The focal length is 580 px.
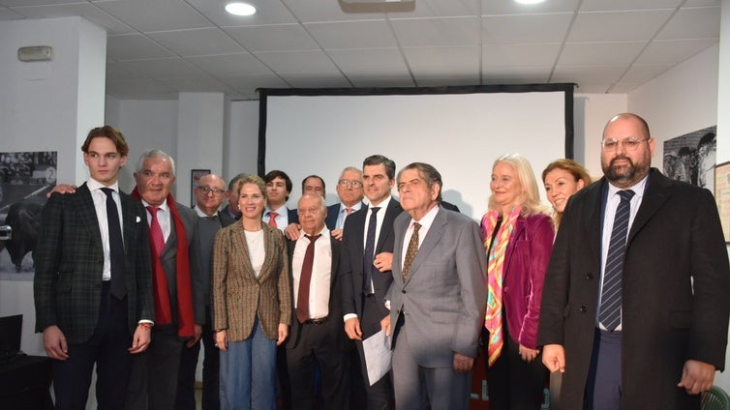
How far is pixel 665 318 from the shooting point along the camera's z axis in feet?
6.56

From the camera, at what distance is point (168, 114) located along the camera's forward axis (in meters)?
7.05

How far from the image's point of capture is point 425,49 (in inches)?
195

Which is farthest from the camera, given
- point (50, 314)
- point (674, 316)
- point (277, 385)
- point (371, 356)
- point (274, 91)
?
point (274, 91)

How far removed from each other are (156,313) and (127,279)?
36 cm

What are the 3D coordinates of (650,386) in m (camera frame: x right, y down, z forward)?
(0.99, 0.63, 2.00)

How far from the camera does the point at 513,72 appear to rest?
5.62m

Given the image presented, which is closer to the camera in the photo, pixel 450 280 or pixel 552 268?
pixel 552 268

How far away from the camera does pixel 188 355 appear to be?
12.1 feet

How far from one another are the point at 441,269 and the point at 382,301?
0.58 meters

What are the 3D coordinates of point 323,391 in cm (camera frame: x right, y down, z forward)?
(-26, 116, 359)

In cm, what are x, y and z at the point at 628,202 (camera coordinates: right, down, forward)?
(100, -1, 218)

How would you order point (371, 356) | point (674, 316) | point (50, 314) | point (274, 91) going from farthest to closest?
1. point (274, 91)
2. point (371, 356)
3. point (50, 314)
4. point (674, 316)

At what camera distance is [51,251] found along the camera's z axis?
105 inches

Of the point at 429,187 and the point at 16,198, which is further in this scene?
the point at 16,198

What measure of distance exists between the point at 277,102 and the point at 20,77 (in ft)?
8.50

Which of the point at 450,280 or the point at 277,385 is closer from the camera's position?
the point at 450,280

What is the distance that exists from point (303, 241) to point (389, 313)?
75 centimetres

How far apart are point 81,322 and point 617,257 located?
231 cm

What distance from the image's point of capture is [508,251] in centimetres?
290

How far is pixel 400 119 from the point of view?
6133mm

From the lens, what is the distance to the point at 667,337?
200 cm

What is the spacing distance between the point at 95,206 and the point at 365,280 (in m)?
1.52
